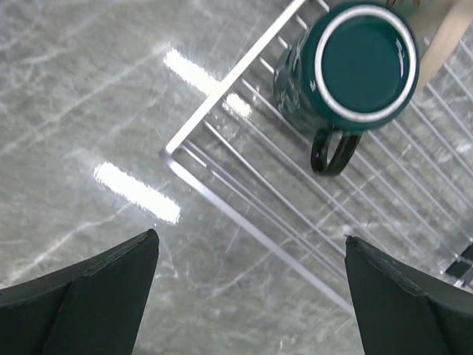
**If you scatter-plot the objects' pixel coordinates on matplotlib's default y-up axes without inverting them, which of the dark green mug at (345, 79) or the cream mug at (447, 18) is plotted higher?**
the dark green mug

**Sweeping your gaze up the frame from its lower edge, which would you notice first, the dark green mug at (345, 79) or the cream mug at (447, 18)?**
the dark green mug

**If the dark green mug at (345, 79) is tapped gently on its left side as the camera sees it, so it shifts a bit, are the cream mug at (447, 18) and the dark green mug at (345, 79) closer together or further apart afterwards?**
closer together

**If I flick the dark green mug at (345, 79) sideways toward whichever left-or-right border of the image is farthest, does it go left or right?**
left

